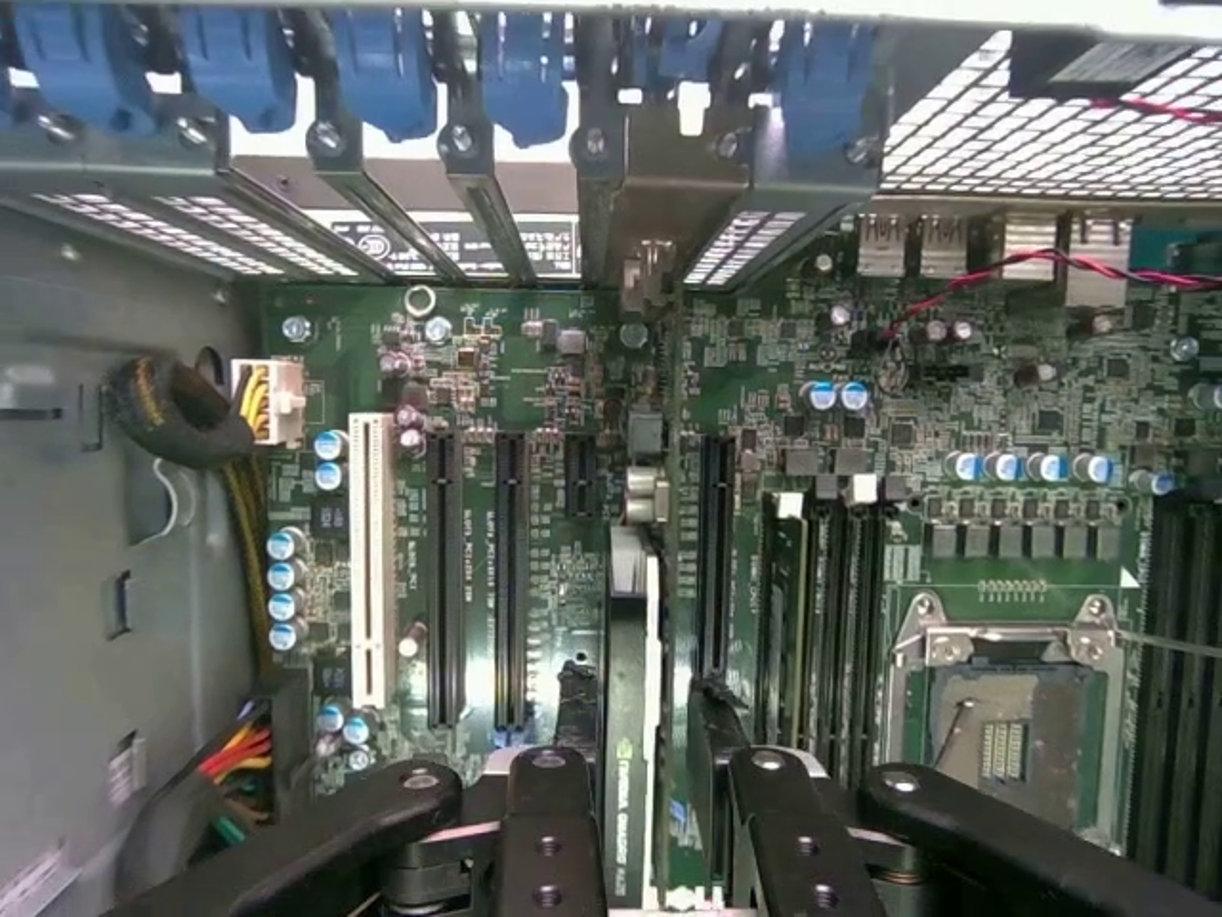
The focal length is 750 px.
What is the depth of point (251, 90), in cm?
10.2
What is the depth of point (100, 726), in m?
0.163
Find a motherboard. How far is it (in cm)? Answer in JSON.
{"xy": [871, 520], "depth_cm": 22.8}
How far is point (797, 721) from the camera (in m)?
0.235
